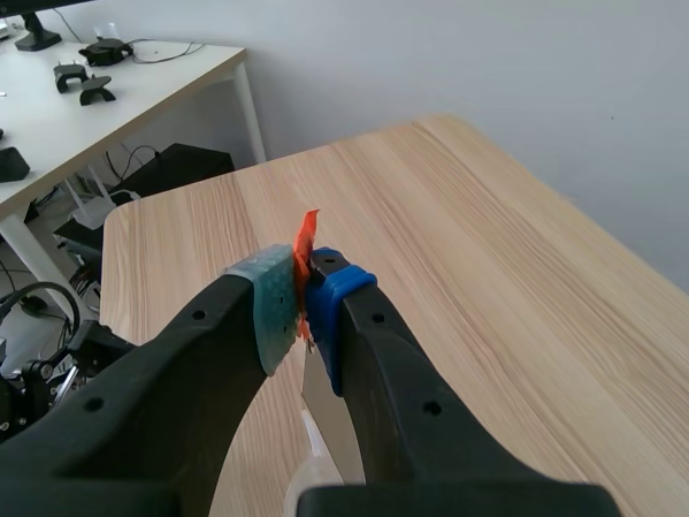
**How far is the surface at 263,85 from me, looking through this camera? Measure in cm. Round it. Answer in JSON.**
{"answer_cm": 118}

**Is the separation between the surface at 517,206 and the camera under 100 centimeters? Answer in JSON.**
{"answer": true}

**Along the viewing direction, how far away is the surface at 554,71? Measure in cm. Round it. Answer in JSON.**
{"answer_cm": 82}

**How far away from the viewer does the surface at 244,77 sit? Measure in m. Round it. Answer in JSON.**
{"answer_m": 1.14}

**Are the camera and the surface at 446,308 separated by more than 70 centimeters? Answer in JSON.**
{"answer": false}

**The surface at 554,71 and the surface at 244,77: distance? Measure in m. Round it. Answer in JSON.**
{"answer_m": 0.73}

